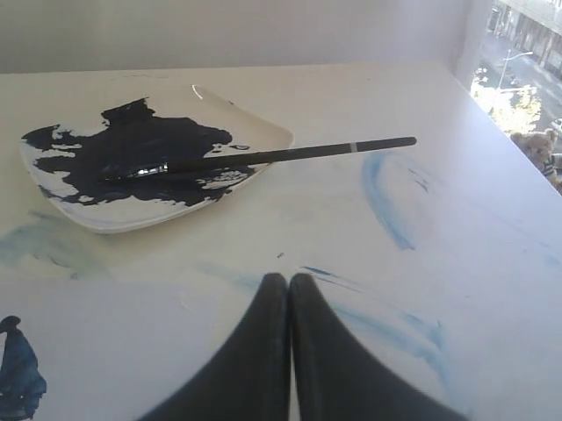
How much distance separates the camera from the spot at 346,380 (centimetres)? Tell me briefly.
I'd say 6.9 centimetres.
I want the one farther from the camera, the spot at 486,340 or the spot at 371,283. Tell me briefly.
The more distant is the spot at 371,283.
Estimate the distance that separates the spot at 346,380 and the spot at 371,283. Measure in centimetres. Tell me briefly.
Just about 26.2 centimetres.
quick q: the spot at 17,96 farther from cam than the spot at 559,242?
yes
